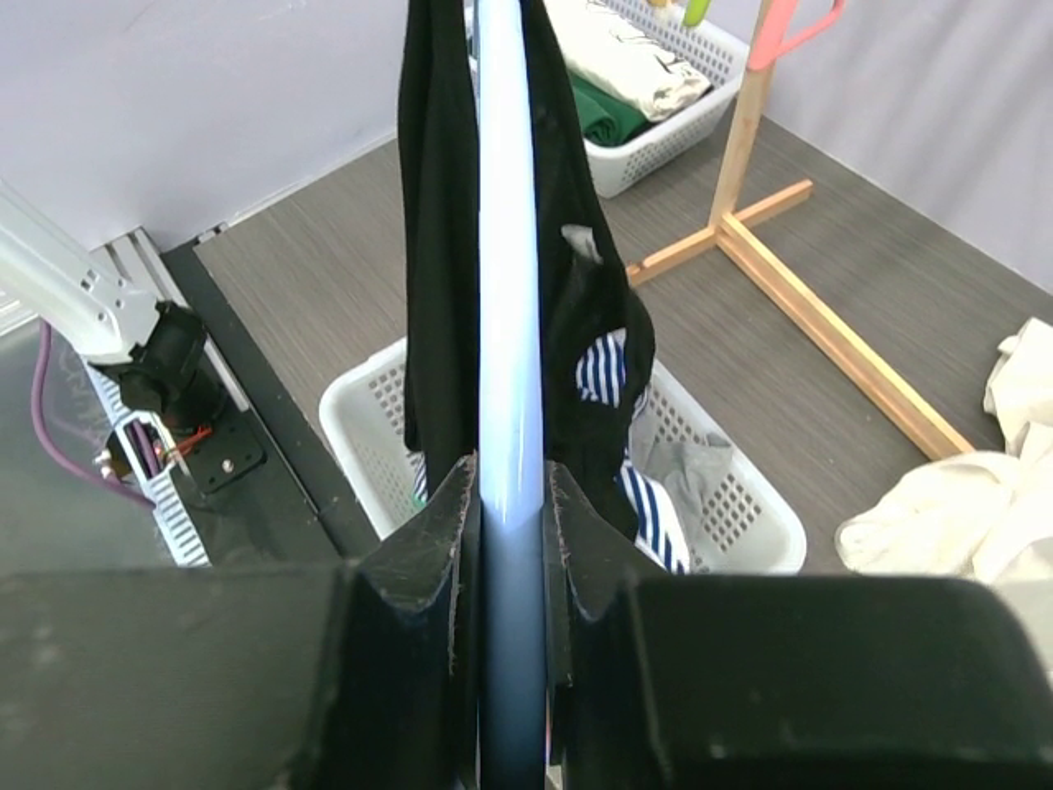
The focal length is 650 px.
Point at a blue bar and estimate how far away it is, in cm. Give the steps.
Pixel: (510, 338)
Endpoints: (481, 395), (540, 394)
Apparent size = sqrt((540 - 481)^2 + (395 - 394)^2) = 59 px
True size ≈ 1.1 cm
Distance = focal length * true size / apparent size = 650 * 1.1 / 59 = 12.1 cm
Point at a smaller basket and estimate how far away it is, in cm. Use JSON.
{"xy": [751, 534], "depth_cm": 50.9}
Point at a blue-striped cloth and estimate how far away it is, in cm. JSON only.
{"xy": [660, 539], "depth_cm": 45.9}
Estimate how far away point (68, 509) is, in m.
0.634
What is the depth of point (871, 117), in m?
0.736
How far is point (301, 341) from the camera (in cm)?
71.9
